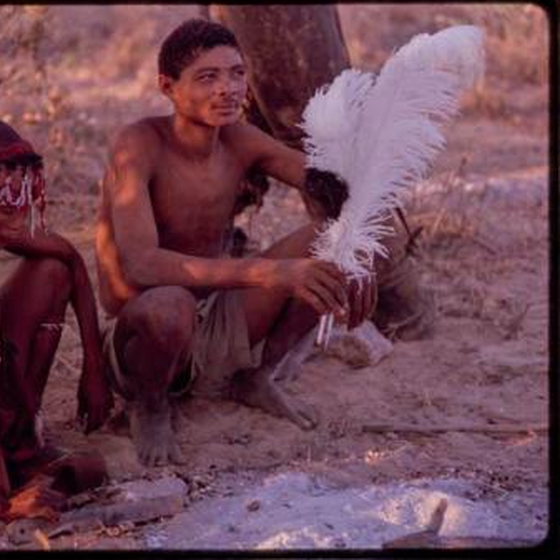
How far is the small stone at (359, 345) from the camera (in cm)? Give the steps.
Endpoints: (327, 354), (389, 339)
Real size ≈ 25.2 cm
Size in pixels = √((389 - 327)² + (354 - 339)²) = 64 px
Focal length ≈ 1190 px
Depth = focal length × real size / size in pixels = 1190 × 25.2 / 64 = 468.6 cm
